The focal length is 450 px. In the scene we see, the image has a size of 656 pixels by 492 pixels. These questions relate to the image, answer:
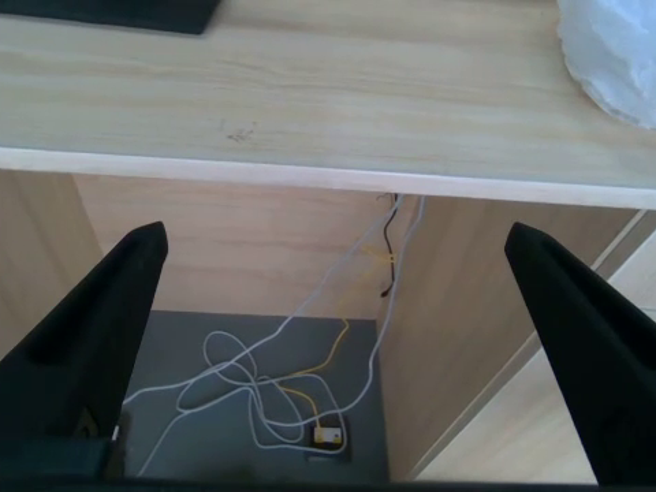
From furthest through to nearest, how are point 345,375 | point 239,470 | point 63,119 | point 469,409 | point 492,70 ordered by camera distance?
point 345,375 > point 239,470 > point 469,409 > point 492,70 > point 63,119

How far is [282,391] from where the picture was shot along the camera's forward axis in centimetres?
114.2

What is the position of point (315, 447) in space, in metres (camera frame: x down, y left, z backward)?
(0.490, 0.031, -1.084)

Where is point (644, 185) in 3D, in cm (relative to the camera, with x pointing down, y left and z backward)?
(-4.4, -23.2, -34.1)

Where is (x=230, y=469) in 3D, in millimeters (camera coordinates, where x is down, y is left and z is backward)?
(533, 232, -1053)

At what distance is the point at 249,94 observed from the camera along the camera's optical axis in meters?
0.361

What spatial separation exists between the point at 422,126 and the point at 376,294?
851mm

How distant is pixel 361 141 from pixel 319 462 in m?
0.947

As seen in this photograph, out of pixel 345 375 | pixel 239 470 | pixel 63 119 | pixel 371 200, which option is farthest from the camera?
pixel 345 375

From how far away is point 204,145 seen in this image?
31.1cm

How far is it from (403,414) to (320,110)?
80.8 centimetres

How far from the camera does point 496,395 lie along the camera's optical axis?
61.4cm

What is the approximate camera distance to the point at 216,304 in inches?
47.16

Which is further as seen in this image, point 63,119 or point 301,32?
point 301,32

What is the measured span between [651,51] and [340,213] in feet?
2.176

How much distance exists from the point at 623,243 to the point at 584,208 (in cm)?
6.1

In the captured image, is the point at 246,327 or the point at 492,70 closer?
the point at 492,70

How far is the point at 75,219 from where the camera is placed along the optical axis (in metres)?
0.872

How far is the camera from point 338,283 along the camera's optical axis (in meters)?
1.143

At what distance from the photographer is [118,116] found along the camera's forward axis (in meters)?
0.323

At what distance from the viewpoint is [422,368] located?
0.884m

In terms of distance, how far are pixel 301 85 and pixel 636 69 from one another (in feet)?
0.841
